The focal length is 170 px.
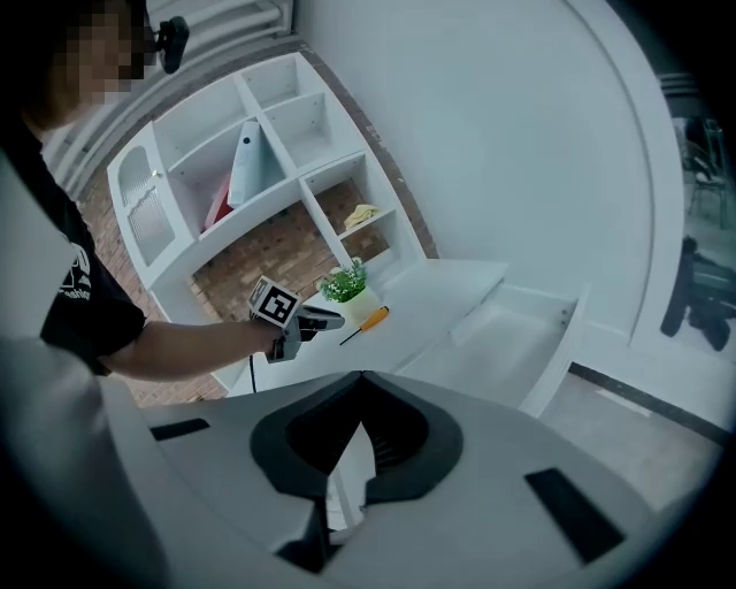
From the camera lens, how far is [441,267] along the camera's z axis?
572 mm

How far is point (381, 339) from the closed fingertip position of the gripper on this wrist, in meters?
0.31

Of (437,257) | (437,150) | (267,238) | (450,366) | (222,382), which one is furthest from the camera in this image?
(437,257)

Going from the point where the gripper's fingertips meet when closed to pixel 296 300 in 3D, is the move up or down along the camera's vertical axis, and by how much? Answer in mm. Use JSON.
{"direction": "up", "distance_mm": 29}

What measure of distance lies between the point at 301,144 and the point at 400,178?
58.3 centimetres

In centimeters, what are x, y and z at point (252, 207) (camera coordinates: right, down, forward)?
(-38.5, -27.4, 50.8)

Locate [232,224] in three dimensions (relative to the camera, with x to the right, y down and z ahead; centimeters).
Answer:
(-47.3, -22.5, 52.0)

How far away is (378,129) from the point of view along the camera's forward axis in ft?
2.64

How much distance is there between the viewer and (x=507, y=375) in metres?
0.27

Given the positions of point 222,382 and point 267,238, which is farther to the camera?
point 267,238

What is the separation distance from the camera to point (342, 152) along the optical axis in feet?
1.78

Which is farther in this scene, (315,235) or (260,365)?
(315,235)

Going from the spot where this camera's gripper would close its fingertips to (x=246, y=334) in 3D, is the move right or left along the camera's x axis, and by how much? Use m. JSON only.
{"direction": "left", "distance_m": 0.200}

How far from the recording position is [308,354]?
50.8 centimetres

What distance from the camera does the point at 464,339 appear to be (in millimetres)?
413

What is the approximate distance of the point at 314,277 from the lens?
0.87 meters

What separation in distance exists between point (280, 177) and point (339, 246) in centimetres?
45.9

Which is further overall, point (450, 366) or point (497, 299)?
point (497, 299)

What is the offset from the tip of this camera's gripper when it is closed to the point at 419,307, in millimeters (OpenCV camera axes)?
(150, 0, 333)

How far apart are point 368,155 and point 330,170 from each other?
15.5 centimetres

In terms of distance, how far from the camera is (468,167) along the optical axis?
550mm

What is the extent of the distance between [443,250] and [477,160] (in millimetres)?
582

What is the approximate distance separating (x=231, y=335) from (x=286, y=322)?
9.9 cm

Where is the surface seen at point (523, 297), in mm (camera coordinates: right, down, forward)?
(396, 25, 342)

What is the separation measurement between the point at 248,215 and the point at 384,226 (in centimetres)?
57.5

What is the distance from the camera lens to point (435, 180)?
74.1 centimetres

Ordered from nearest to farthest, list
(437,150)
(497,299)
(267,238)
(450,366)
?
(450,366) → (497,299) → (437,150) → (267,238)
